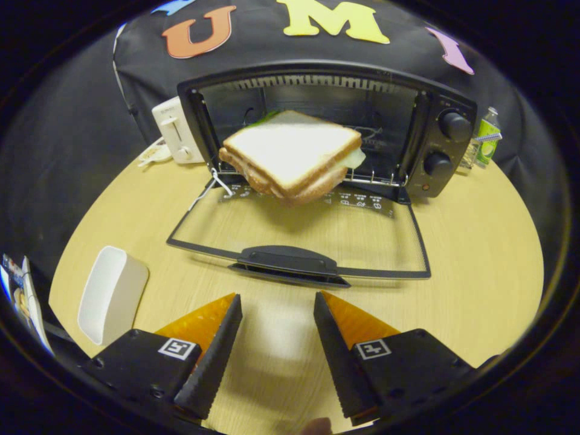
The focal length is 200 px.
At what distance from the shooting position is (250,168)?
0.607 ft

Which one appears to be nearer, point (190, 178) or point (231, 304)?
point (231, 304)

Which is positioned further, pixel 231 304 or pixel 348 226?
pixel 348 226

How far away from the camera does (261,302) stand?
0.175 m

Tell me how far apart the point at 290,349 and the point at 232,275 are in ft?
0.358

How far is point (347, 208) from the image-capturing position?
24.7cm

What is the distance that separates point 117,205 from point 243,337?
1.325 ft

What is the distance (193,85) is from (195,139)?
0.091 m

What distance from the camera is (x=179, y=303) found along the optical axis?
0.168 meters

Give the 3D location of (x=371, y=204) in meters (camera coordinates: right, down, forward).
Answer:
(0.110, -0.020, 0.246)

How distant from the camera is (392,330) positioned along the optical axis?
79 mm

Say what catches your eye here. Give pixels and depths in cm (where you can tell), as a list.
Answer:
- tabletop [469, 242]
- toaster oven [433, 139]: 15.0 cm
- sandwich [292, 154]: 17.5 cm
- bottle [487, 128]
- white toaster [177, 130]: 25.7 cm
- white dish [112, 293]

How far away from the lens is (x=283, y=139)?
18.7 centimetres

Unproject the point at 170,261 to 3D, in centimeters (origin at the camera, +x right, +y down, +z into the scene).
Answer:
(-15.2, 6.4, 20.8)

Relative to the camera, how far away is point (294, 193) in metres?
0.167

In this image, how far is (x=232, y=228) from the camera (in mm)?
237

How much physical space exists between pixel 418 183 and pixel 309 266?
190 mm

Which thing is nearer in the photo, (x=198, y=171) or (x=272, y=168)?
(x=272, y=168)
